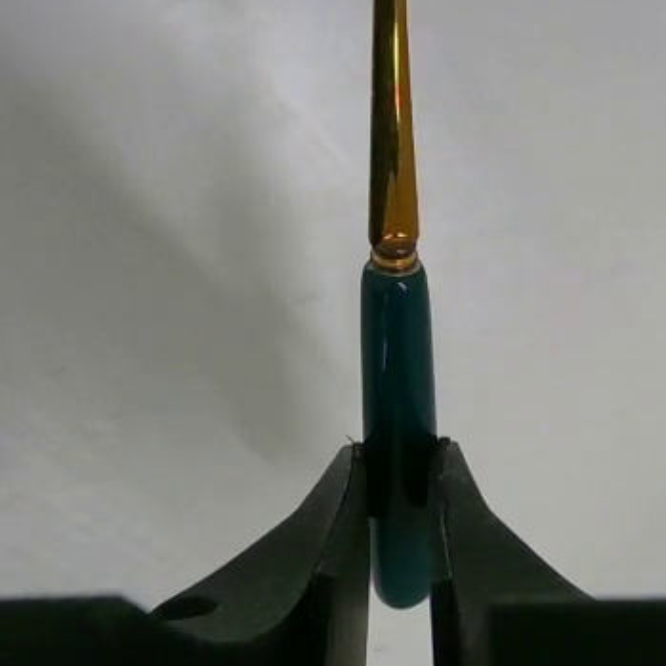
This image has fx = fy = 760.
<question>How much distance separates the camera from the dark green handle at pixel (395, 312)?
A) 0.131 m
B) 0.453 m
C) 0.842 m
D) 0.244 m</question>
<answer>A</answer>
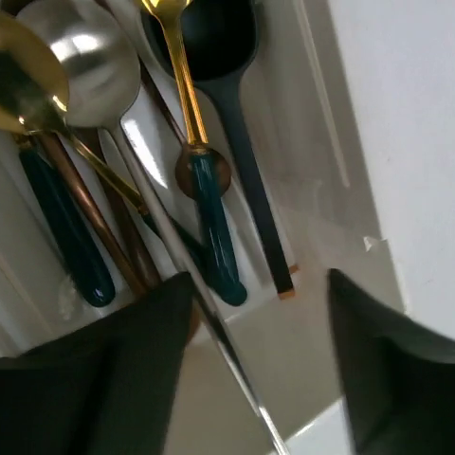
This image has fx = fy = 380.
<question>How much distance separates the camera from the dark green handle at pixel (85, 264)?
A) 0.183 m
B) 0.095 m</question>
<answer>A</answer>
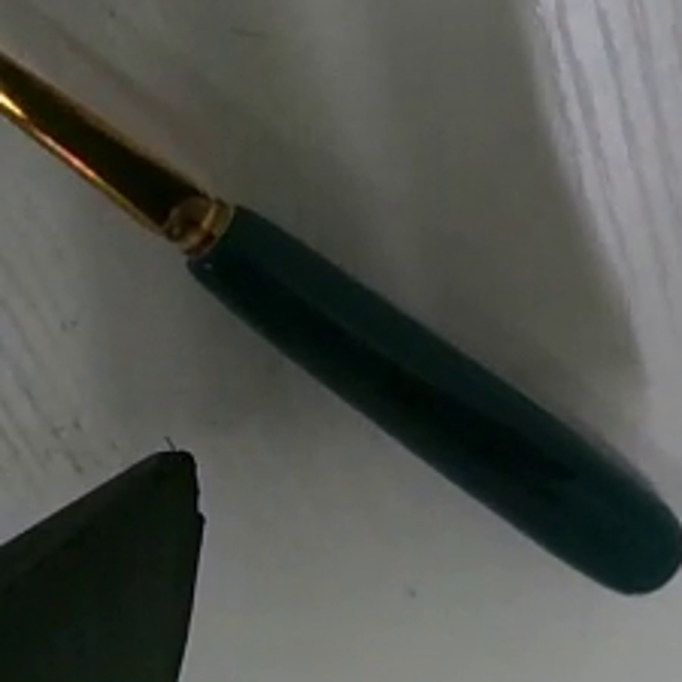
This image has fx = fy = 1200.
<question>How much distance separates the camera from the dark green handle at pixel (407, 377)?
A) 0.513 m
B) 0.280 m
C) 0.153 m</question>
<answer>C</answer>
